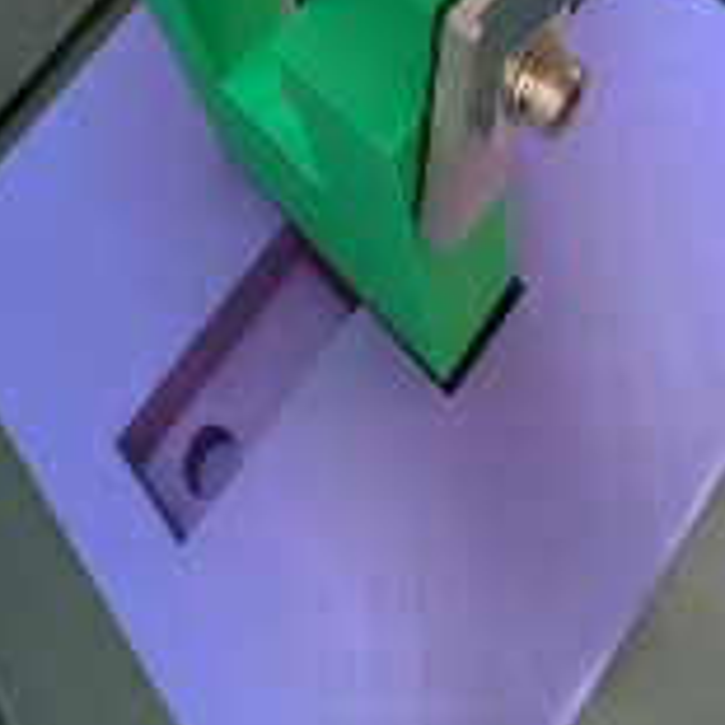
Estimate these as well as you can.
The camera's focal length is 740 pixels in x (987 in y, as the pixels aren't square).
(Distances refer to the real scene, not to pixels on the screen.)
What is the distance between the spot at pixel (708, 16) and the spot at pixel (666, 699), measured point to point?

The spot at pixel (666, 699) lies at a distance from the spot at pixel (708, 16) of about 16.0 cm.

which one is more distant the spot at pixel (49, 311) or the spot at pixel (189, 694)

Between the spot at pixel (49, 311) and the spot at pixel (189, 694), the greater distance from the camera belongs to the spot at pixel (49, 311).

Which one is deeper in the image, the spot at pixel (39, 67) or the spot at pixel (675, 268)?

Between the spot at pixel (39, 67) and the spot at pixel (675, 268), the one that lies farther from the camera is the spot at pixel (39, 67).

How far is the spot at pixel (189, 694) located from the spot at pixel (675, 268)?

The distance separating the spot at pixel (189, 694) and the spot at pixel (675, 268) is roughly 16.1 cm.

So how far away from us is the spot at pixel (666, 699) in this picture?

Seen from the camera, the spot at pixel (666, 699) lies at a depth of 23.0 cm.

